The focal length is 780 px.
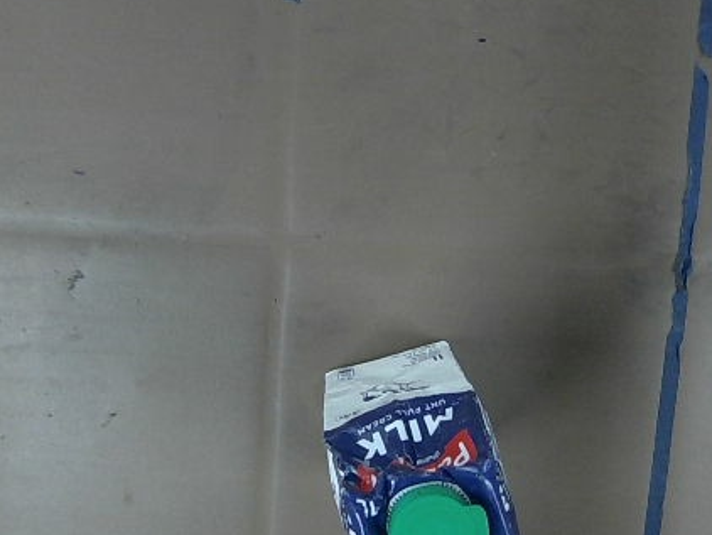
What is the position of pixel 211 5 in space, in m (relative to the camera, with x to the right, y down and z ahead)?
(-0.081, -0.147, 0.439)

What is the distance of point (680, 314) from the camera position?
1.528 ft

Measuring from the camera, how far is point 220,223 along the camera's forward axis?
17.75 inches

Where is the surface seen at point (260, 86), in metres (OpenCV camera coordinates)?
(-0.054, -0.103, 0.444)

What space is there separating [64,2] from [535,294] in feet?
1.036

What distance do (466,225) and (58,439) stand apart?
273mm

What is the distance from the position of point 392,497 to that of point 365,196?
0.208m

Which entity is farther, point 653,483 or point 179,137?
point 653,483

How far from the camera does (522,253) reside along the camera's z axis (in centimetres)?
45.9

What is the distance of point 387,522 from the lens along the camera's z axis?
0.933 feet

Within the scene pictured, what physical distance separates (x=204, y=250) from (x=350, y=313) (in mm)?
92

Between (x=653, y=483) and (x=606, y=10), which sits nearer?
(x=606, y=10)

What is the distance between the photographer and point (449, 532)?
0.278 metres

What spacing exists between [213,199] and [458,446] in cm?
21.8

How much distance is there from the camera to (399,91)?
17.60 inches

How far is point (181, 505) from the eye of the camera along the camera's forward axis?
1.532ft

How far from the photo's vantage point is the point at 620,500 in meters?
0.476

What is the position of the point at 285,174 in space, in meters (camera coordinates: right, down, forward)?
(-0.040, -0.053, 0.449)

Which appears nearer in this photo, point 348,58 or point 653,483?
point 348,58

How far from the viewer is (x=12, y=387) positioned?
45.6 centimetres

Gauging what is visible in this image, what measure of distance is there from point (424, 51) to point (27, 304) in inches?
10.69
